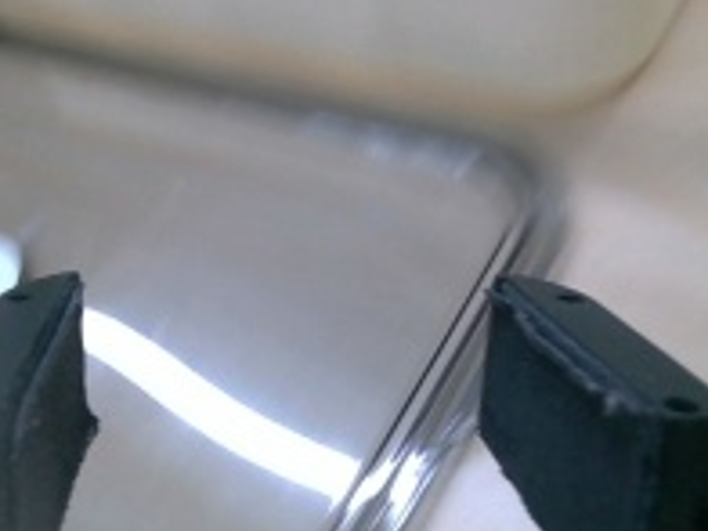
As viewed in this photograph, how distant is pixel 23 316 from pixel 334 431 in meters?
0.109

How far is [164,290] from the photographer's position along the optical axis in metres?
0.218

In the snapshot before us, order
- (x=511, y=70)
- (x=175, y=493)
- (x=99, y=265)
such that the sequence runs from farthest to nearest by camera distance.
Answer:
(x=99, y=265) > (x=511, y=70) > (x=175, y=493)

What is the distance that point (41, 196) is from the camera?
254 mm

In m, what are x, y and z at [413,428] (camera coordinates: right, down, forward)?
(0.012, 0.036, 0.179)

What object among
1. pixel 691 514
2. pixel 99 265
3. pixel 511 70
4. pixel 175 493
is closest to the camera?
pixel 691 514

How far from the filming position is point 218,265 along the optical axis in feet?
0.717

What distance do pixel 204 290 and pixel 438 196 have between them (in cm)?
6.8

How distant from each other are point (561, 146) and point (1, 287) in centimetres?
16.8

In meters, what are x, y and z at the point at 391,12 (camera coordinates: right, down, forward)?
(0.009, -0.065, 0.207)

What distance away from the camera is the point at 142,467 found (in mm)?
189

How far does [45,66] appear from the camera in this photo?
29.5 cm

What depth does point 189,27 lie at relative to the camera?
262mm

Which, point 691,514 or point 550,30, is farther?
point 550,30

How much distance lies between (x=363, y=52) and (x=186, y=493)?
130 millimetres

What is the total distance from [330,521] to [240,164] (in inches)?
4.48

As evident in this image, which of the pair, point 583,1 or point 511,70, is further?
point 511,70

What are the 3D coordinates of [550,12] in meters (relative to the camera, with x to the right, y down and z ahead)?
(0.043, -0.057, 0.188)

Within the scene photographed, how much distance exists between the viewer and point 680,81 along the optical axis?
0.712 ft

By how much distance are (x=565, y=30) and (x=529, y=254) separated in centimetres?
5.2

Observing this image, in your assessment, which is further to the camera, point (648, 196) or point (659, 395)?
point (648, 196)

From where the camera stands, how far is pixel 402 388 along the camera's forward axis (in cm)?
18.5

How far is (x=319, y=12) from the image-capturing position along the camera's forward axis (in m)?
0.221
